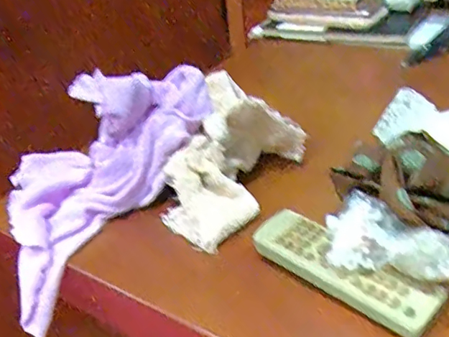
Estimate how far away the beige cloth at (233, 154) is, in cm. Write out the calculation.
Edge pixels: (265, 101), (171, 231)
Physical size ≈ 12.4 cm
Size in the image = √((265 − 171)² + (231 − 101)²) = 160 px
Focal length ≈ 520 px
Distance from the camera = focal length × physical size / size in the image = 520 × 12.4 / 160 = 40.3 cm
